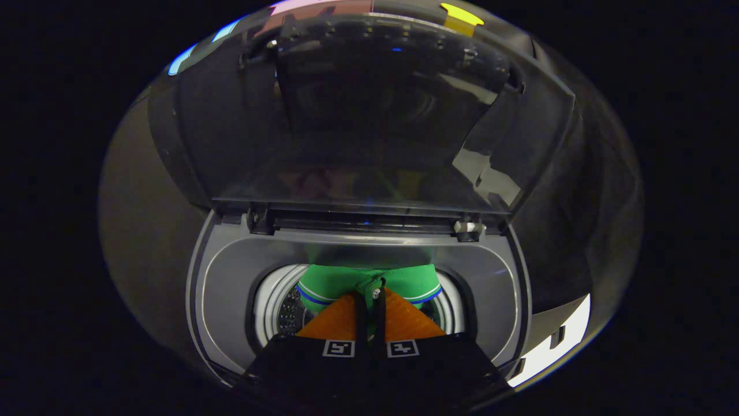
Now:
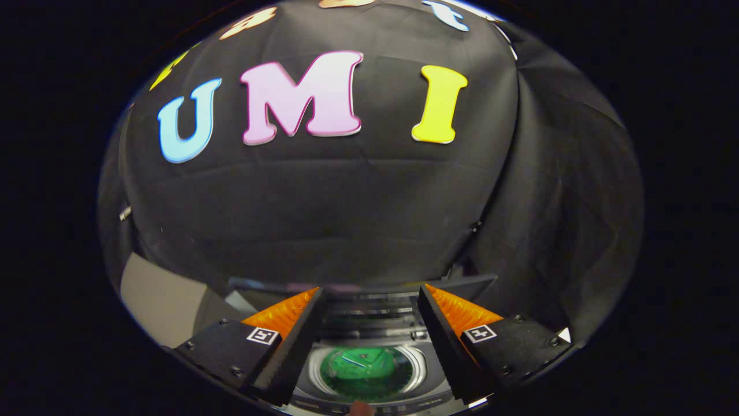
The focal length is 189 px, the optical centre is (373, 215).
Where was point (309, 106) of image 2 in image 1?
out of view
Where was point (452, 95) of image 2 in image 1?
out of view
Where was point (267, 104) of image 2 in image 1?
out of view
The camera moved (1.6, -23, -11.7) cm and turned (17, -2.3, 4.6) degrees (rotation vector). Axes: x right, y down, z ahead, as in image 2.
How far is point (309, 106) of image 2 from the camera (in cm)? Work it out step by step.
Same point in image 1: out of view, so can't triangulate
Depth ≈ 40.4 cm
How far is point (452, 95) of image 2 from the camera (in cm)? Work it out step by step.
Same point in image 1: out of view, so can't triangulate
Depth ≈ 41.5 cm
